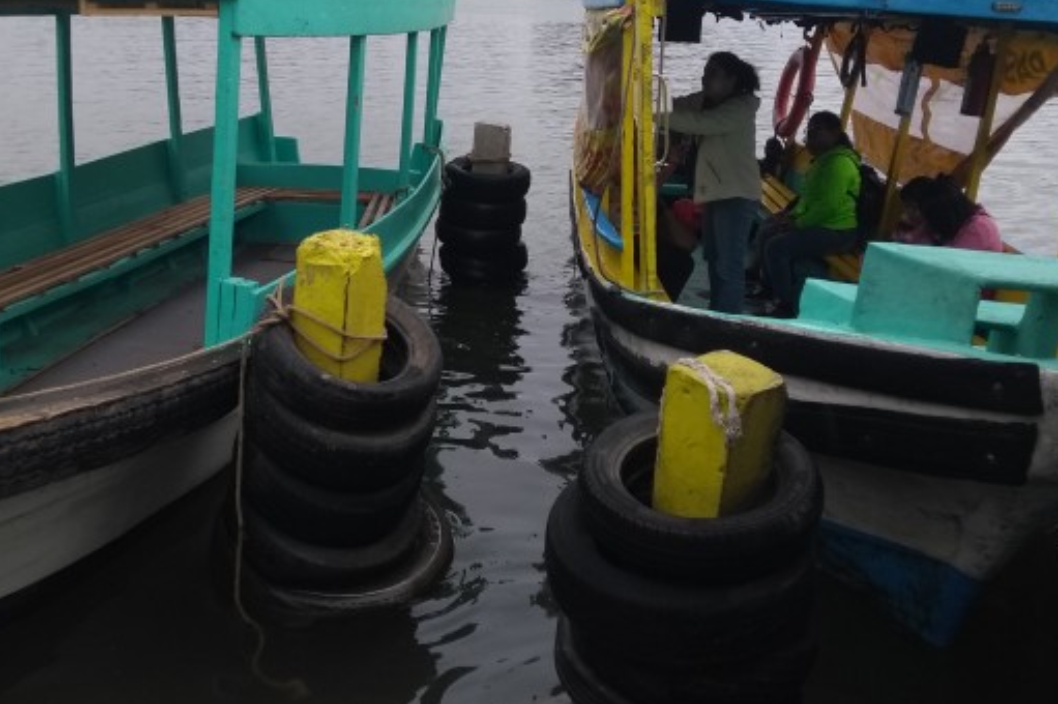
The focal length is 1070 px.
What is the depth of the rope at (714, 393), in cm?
358.2
